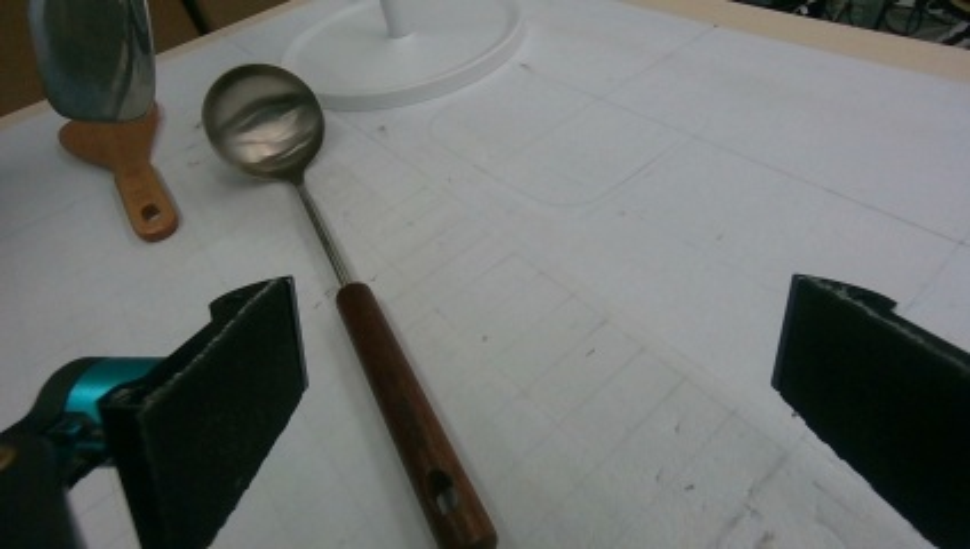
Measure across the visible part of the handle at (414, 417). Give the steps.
Physical size ≈ 1.6 cm
Endpoints: (389, 431), (430, 410)
Apparent size = sqrt((430 - 389)^2 + (431 - 410)^2) = 46 px
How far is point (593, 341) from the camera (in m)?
0.20
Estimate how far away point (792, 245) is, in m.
0.22
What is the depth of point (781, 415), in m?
0.17
